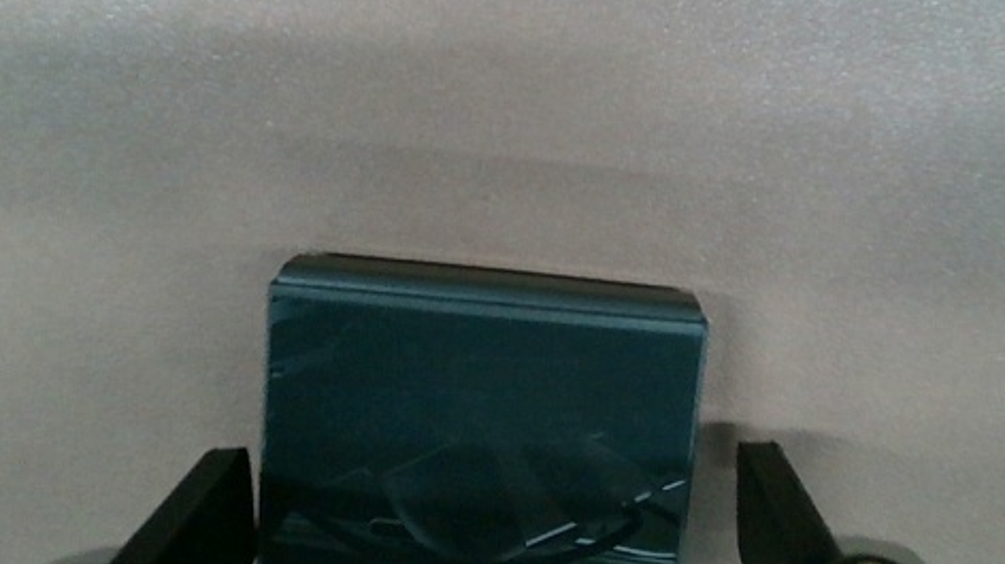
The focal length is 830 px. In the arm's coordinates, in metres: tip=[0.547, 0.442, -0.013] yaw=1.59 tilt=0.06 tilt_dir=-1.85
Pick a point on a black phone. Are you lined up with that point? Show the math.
Black phone: pixel (478, 479)
Going straight down, the gripper lands at: (496, 460)
Error right in the image ≈ 0.000 m
Error up in the image ≈ 0.011 m, ignoring height (the point only appears below the landing spot because of the viewpoint)
Image right, in the arm's axes = (cos(yaw), sin(yaw)) = (cos(1.59), sin(1.59)) = (-0.019, 1.000)
Image up, in the arm's axes = (-sin(yaw), cos(yaw)) = (-1.000, -0.019)
Move = error right × image right + error up × image up = 0.000 × (-0.019, 1.000) + 0.011 × (-1.000, -0.019) = (-0.011, 0.000) m
Target = tip + move = (0.547, 0.442) + (-0.011, 0.000) = (0.536, 0.442) m
Length of the move = √((-0.011)² + 0.000²) = 0.011 m
Lined up (within 0.02 m)? 0.011 < 0.02, so yes
